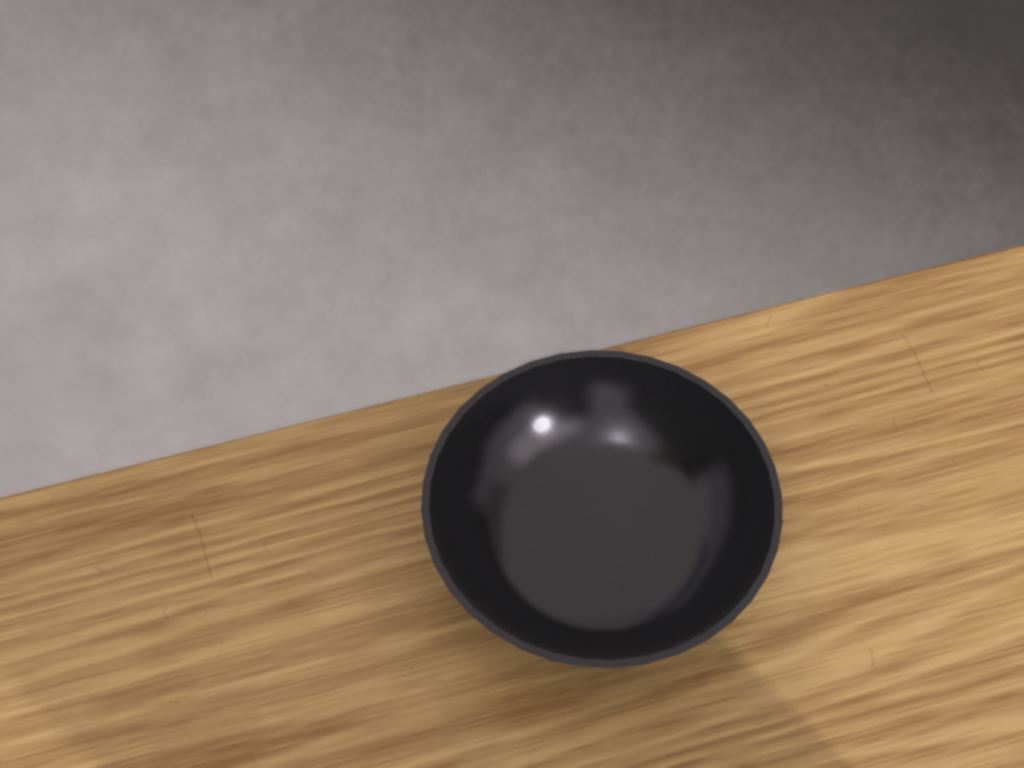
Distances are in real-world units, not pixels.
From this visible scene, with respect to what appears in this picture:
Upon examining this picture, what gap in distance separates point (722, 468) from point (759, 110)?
1343 mm

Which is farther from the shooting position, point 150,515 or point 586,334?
point 586,334

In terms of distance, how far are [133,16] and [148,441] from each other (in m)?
0.48

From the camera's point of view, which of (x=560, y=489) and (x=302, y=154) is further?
(x=302, y=154)

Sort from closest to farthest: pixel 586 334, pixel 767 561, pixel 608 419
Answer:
pixel 767 561, pixel 608 419, pixel 586 334

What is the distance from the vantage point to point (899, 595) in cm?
90.4

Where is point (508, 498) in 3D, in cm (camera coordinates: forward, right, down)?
(91.9, -0.1, 4.5)

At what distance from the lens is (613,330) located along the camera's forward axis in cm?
208.5

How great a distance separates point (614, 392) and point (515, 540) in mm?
70

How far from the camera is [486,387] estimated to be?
909mm

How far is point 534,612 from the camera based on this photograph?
0.89m

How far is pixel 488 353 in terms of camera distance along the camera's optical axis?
207.1 centimetres

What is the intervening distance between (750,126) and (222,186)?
49.3cm

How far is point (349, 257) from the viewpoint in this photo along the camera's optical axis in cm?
212.4

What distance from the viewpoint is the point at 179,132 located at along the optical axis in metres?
2.20

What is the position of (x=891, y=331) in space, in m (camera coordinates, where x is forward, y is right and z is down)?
(0.968, 0.155, -0.022)

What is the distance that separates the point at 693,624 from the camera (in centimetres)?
87.8

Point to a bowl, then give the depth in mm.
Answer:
(602, 509), 919 mm
